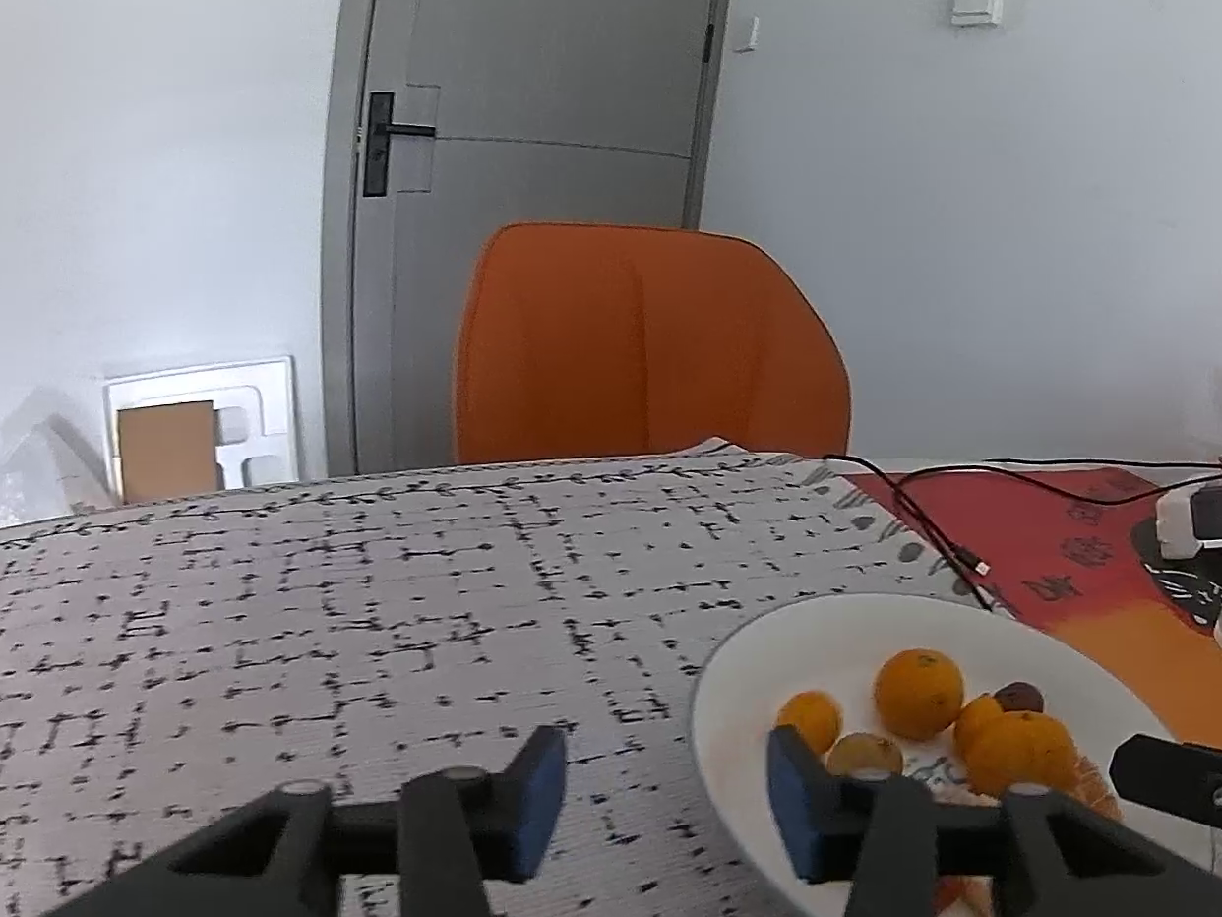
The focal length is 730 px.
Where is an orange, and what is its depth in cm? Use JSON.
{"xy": [920, 691], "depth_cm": 27.5}
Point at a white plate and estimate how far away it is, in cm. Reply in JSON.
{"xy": [826, 641], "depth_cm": 30.5}
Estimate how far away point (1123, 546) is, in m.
0.540
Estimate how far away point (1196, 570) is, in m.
0.516
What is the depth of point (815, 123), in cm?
120.7
